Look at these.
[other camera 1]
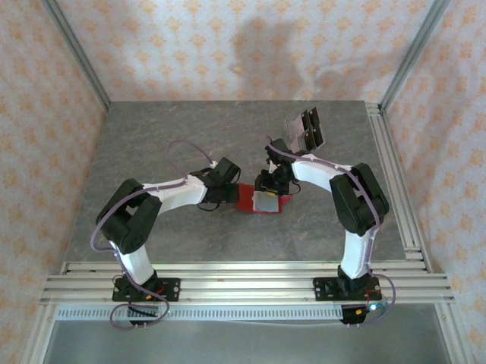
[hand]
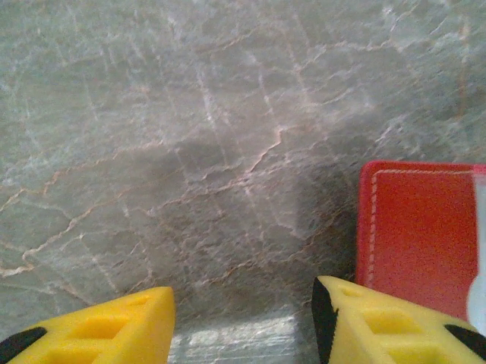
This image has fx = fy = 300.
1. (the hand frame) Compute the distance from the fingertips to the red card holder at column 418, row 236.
6.5cm
